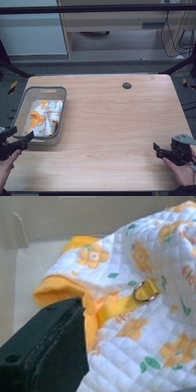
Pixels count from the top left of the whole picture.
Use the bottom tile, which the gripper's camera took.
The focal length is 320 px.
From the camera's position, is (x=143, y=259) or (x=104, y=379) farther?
(x=143, y=259)

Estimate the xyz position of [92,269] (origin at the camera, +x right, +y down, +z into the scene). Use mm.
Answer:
(-3, -22, 302)

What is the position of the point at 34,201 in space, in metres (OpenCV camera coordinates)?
(-0.061, -0.094, 0.350)

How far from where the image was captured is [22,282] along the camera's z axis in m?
0.336

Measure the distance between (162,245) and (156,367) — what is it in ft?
0.278

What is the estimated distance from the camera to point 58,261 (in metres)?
0.313

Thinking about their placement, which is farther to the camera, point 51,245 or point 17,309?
point 51,245

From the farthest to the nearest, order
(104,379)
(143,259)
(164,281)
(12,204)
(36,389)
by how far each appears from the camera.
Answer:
(12,204) > (143,259) > (164,281) > (104,379) > (36,389)

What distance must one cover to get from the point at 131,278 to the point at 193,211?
0.257 feet

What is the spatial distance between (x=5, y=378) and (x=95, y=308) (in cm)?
21.4

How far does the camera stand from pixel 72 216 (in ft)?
1.204

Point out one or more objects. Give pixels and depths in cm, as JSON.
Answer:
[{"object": "quilted cloth", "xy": [150, 305], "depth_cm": 25.2}]

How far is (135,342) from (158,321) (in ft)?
0.079

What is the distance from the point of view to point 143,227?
0.272 meters

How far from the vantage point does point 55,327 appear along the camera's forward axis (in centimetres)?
8.5

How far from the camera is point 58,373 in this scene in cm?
8.2

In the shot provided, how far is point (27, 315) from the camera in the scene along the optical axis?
306 mm

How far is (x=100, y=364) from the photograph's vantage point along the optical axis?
8.58 inches
